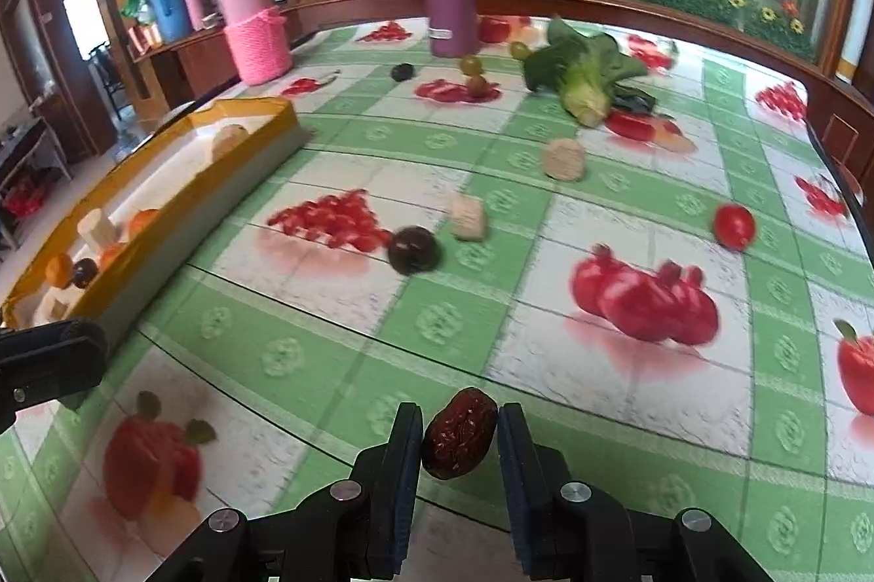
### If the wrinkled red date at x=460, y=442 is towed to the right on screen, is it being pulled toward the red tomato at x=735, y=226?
yes

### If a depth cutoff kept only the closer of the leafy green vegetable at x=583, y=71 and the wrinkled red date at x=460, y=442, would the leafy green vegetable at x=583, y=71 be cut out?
yes

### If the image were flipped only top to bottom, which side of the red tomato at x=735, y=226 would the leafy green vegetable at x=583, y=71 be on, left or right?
left

